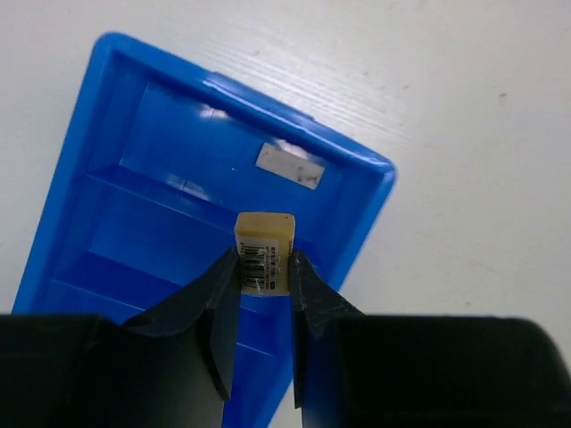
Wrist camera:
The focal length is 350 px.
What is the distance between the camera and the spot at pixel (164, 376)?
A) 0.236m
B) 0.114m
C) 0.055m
C)
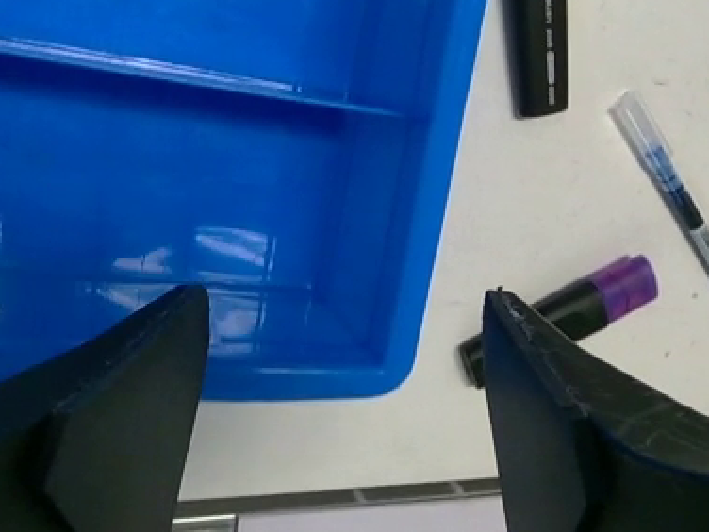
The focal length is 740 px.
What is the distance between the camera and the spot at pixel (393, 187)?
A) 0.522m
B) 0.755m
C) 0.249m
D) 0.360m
C)
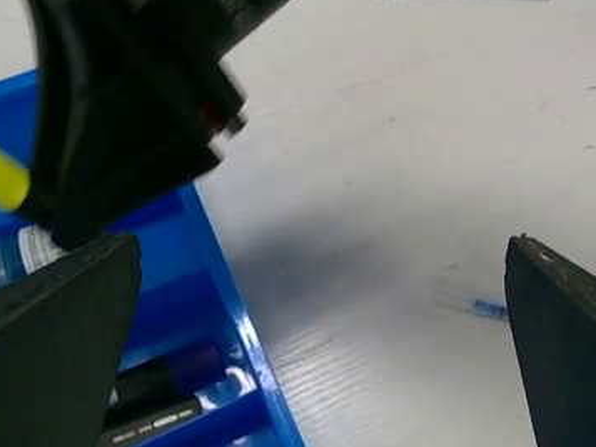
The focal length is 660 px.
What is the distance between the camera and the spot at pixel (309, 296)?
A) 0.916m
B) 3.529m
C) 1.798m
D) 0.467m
D)
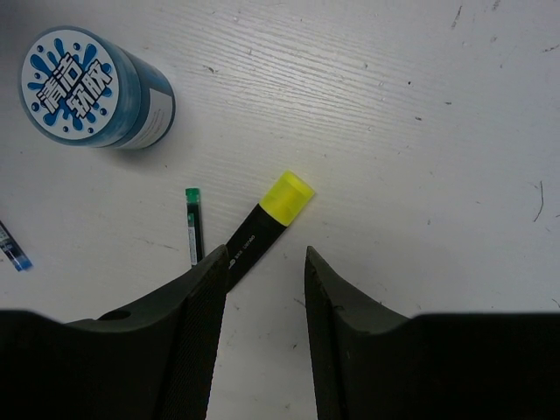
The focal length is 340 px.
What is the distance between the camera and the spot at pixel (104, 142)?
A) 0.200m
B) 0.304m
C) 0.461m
A)
